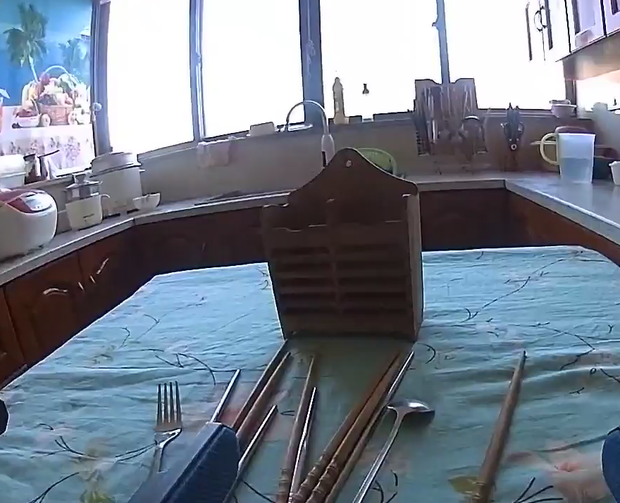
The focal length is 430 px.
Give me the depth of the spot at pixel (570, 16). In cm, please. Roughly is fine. Maybe 108 centimetres.
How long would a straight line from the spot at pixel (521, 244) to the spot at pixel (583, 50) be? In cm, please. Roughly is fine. Somewhere around 73 centimetres.
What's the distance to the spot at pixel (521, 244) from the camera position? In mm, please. It's 1106 millimetres away.
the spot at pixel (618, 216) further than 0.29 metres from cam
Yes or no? Yes.
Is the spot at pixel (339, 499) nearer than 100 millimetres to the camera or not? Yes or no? No.
